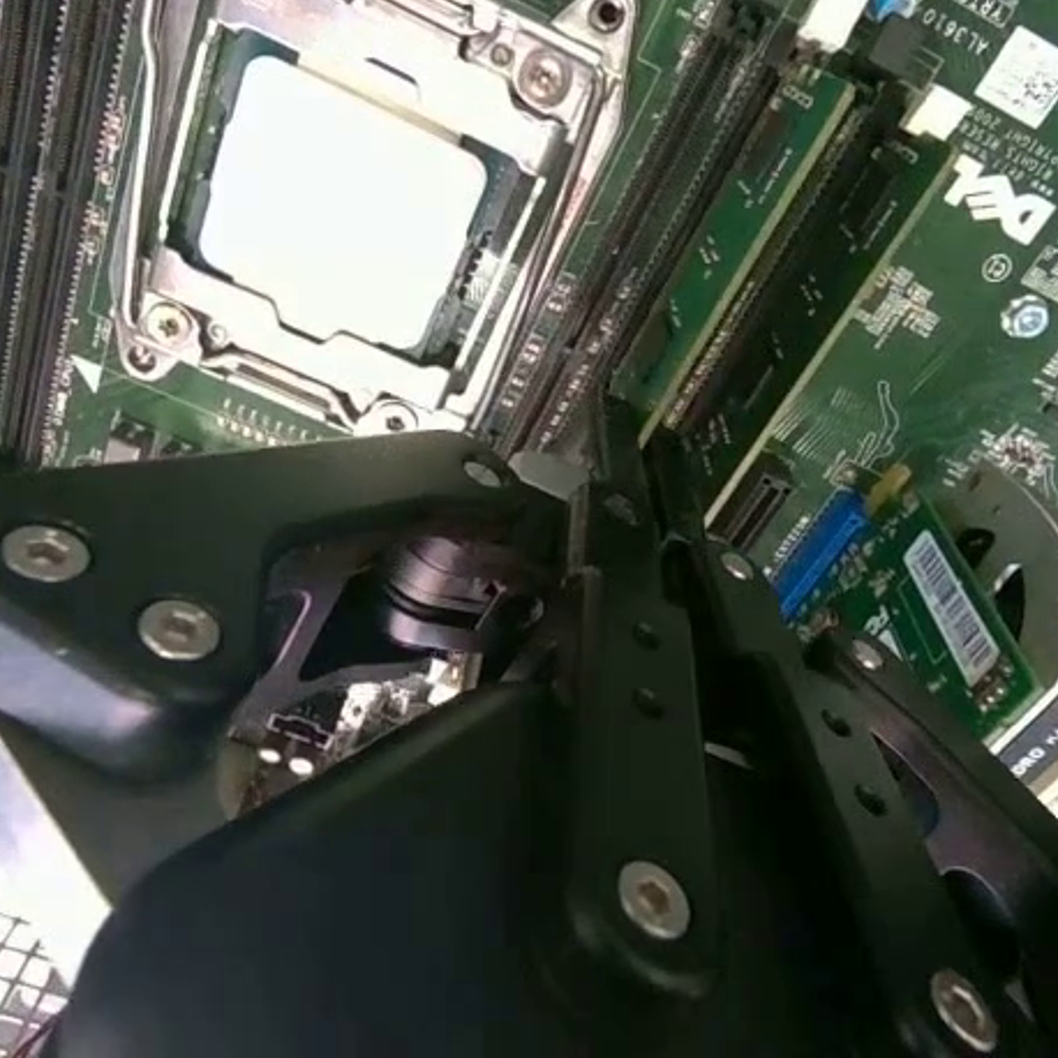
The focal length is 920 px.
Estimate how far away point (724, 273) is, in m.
0.153
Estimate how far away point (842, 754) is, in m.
0.091
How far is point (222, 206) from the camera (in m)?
0.159
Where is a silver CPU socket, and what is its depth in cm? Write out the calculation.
Position in the image: (375, 144)
Edges: (137, 158), (581, 219)
Apparent size = sqrt((581 - 137)^2 + (219 - 158)^2) = 448 px
True size ≈ 7.9 cm
Depth = focal length * true size / apparent size = 920 * 7.9 / 448 = 16.2 cm
